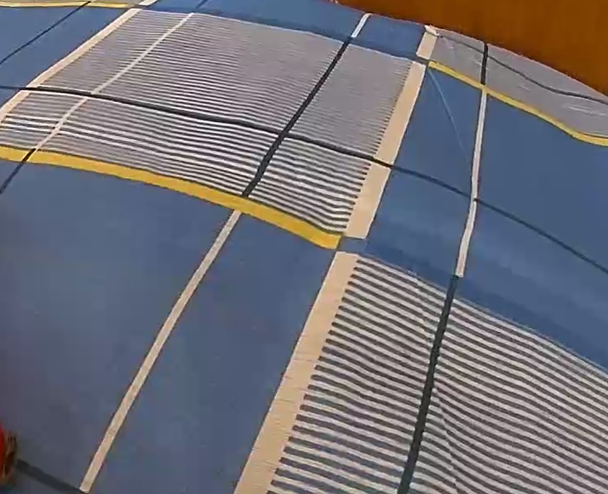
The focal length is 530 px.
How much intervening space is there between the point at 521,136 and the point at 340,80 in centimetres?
9.3

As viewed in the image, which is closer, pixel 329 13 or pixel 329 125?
pixel 329 125

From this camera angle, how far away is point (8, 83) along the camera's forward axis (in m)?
0.24

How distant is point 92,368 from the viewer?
0.14 metres

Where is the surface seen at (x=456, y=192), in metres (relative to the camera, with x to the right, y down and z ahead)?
(0.061, -0.024, 0.205)

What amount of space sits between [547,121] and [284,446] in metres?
0.23

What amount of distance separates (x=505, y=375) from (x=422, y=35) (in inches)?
9.02

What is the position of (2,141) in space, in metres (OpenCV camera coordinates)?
(-0.128, -0.055, 0.202)

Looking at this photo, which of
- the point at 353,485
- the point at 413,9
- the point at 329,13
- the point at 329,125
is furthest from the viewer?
the point at 413,9

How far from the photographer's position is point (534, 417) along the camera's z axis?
144 millimetres

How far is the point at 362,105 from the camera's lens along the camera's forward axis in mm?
238

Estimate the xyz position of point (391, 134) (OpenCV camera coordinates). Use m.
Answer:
(0.038, -0.050, 0.225)

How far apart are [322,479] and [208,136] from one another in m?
0.14

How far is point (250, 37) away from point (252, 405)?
21.6 centimetres

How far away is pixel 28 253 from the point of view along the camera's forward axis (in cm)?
16.1

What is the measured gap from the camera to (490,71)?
0.29 meters

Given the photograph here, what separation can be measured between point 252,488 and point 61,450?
0.169 ft

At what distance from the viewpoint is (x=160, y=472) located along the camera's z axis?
117 millimetres

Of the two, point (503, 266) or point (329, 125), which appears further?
point (329, 125)

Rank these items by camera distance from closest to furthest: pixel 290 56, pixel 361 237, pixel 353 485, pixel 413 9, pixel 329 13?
pixel 353 485
pixel 361 237
pixel 290 56
pixel 329 13
pixel 413 9

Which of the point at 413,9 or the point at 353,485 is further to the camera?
the point at 413,9

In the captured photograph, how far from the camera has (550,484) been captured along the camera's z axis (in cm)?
12.9

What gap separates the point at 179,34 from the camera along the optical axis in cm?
27.5
